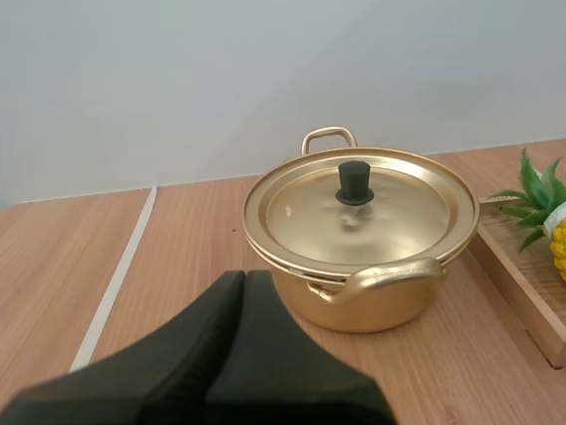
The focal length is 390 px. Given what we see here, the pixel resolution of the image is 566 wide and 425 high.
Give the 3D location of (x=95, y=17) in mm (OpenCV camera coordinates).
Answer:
(-189, -197, 386)

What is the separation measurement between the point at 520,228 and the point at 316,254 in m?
0.213

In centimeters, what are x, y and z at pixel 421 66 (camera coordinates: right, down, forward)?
(15.8, -16.7, 43.1)

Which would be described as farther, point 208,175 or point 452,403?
point 208,175

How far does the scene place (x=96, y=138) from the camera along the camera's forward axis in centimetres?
46.0

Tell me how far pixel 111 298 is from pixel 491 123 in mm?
473

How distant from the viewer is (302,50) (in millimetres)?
414

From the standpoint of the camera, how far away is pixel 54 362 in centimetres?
28.4

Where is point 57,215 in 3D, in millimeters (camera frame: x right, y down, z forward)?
(-271, 3, 468)

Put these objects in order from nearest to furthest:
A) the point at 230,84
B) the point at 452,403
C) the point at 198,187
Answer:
the point at 452,403 < the point at 230,84 < the point at 198,187

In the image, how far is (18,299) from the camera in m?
0.346

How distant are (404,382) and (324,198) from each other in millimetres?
135

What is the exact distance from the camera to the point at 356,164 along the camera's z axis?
278 millimetres

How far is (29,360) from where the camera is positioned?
0.287 m

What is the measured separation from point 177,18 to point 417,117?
295mm

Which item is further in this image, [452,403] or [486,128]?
[486,128]

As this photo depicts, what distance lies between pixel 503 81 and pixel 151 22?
1.326ft

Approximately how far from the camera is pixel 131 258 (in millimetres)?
380

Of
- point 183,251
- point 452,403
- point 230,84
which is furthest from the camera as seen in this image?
point 230,84

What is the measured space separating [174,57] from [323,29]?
162mm

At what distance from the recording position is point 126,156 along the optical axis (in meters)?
0.474

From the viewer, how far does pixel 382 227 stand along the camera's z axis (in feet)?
0.843

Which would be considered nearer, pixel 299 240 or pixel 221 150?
pixel 299 240
